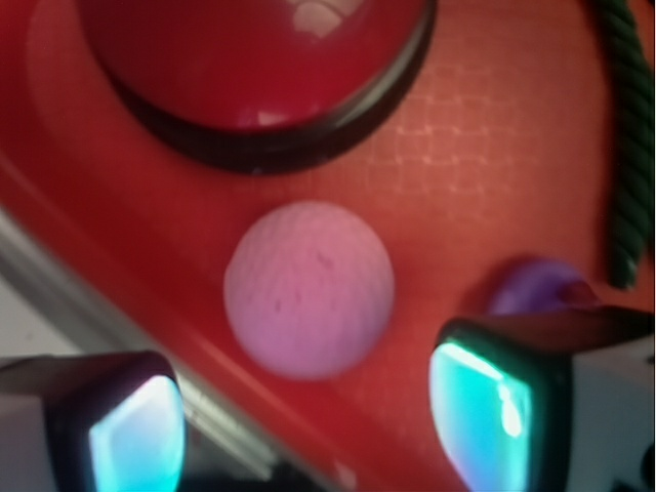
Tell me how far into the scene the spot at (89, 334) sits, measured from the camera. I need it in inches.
4.1 inches, roughly.
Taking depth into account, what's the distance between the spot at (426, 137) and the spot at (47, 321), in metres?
About 0.130 metres, straight-line.
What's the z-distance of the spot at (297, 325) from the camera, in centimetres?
7.1 centimetres from the camera.
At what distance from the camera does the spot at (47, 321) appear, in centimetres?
About 10.3 centimetres.
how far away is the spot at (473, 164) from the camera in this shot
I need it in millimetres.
That's 96 millimetres.
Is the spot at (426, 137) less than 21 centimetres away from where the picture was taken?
Yes
